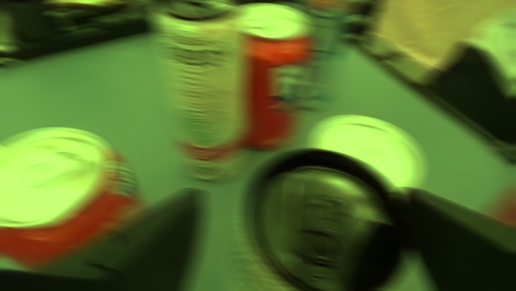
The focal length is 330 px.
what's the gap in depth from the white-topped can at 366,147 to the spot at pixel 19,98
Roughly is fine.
Approx. 18 centimeters
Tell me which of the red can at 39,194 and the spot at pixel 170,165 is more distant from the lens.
The spot at pixel 170,165
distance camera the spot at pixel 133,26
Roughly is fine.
Approx. 45 centimeters
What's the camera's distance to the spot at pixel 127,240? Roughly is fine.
Approx. 7 centimeters
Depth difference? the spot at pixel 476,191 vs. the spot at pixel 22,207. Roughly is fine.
Approx. 18 centimeters
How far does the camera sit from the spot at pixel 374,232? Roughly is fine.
Approx. 11 centimeters
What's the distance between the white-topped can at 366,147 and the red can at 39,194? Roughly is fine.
Approx. 16 centimeters
